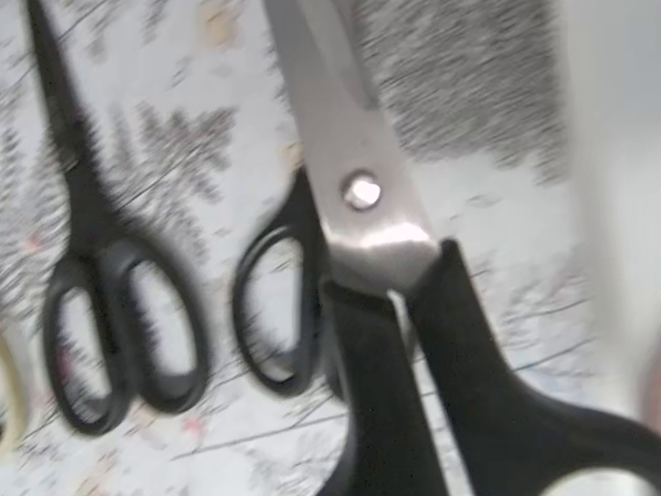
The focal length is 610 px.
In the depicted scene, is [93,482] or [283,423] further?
[93,482]

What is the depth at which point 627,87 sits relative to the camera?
0.18m

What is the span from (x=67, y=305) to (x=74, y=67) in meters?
0.09

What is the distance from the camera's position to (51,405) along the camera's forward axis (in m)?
0.25

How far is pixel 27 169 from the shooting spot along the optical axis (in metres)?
0.25

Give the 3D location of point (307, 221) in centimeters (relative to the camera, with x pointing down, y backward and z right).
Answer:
(-0.9, -20.8, -0.8)

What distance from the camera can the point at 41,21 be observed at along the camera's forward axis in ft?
0.78

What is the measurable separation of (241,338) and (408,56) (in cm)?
10.7

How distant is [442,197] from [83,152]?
137 millimetres

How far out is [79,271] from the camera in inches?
9.12

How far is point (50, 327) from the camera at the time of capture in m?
0.24

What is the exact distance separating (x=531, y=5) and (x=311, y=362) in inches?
5.04

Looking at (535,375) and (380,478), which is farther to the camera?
(535,375)

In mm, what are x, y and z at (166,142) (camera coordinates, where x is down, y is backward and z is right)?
(-38, -229, -63)

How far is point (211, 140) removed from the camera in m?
0.22

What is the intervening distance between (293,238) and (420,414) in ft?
0.43

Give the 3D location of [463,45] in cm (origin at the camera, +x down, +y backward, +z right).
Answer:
(-6.1, -19.8, 4.2)

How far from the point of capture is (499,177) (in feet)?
0.65

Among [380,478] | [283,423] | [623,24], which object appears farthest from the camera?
[283,423]

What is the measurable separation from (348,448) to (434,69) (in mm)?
143

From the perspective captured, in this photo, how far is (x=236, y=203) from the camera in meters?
0.22

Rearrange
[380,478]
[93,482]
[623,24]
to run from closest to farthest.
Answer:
[380,478] < [623,24] < [93,482]

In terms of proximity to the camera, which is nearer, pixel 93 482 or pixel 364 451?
pixel 364 451
